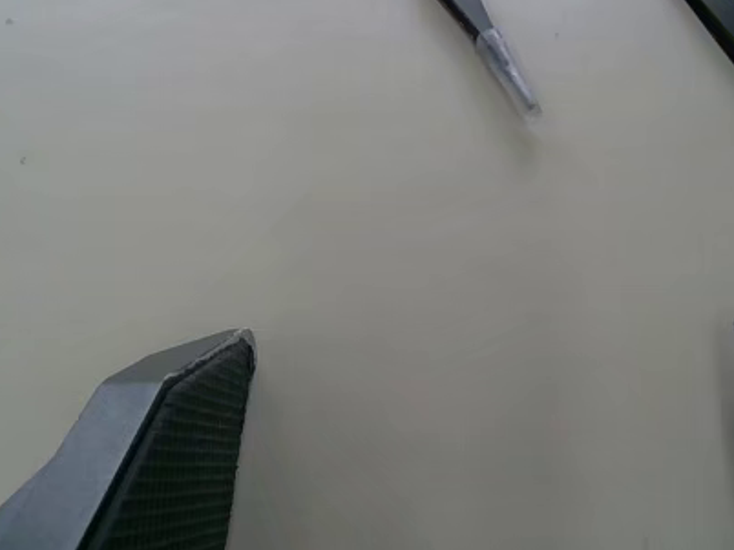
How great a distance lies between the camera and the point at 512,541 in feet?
0.302

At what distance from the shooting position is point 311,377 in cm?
10.3

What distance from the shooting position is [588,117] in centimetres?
12.5

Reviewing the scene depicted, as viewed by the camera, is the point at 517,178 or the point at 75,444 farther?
the point at 517,178

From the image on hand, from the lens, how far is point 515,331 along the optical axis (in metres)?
0.106

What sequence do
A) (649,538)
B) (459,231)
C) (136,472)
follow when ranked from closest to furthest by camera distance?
1. (136,472)
2. (649,538)
3. (459,231)

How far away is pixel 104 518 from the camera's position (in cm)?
6.2

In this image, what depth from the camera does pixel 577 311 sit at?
107mm

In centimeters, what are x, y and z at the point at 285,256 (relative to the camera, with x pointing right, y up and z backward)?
(-1.2, 0.3, -11.2)

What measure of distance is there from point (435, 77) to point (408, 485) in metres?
0.073

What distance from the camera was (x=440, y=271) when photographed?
0.111 metres

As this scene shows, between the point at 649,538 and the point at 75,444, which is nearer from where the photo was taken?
the point at 75,444

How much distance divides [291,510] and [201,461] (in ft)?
0.064

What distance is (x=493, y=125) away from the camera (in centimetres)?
12.4

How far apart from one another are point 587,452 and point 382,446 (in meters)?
0.028

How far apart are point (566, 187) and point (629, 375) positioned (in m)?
0.034

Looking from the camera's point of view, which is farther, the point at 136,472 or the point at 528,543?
the point at 528,543

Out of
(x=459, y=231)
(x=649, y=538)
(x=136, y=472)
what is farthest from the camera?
(x=459, y=231)

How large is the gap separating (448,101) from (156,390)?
0.076 metres

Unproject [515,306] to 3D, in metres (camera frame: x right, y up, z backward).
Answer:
(0.023, -0.005, -0.108)

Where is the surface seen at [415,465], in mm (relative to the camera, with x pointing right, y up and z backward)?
(7, -26, -97)

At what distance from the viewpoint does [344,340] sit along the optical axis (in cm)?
10.6

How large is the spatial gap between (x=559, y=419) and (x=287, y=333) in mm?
41
